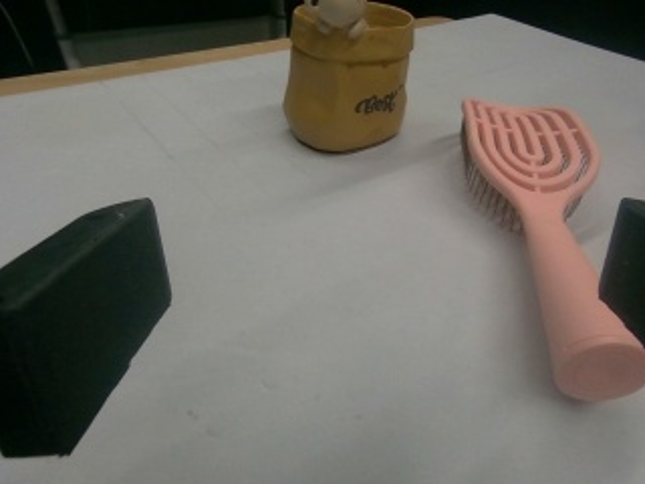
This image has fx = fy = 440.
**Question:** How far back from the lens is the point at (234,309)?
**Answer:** 0.186 m

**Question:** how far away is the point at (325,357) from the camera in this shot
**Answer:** 0.167 m

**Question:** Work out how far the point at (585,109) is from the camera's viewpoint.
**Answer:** 0.362 m

